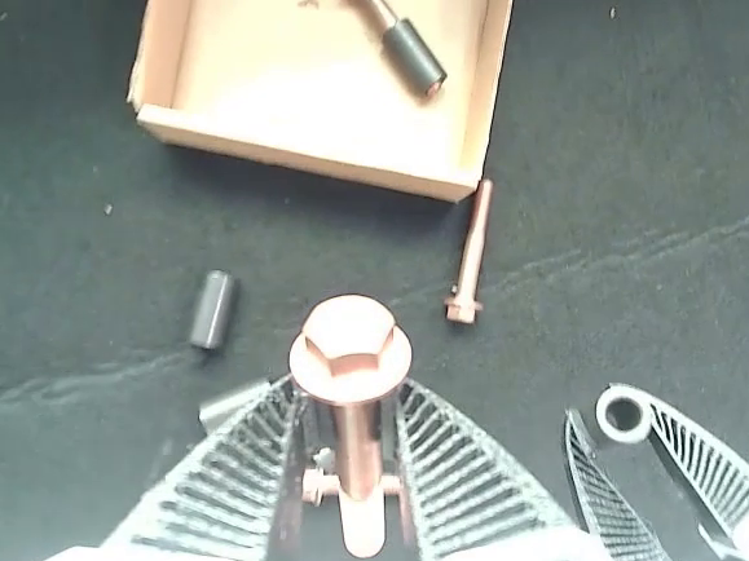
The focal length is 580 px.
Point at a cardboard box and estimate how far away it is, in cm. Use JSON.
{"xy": [291, 141], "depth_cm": 30.0}
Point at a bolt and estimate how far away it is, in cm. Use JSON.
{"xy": [351, 353], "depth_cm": 11.0}
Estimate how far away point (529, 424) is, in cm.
31.9
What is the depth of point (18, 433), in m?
0.299
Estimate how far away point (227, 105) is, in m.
0.337
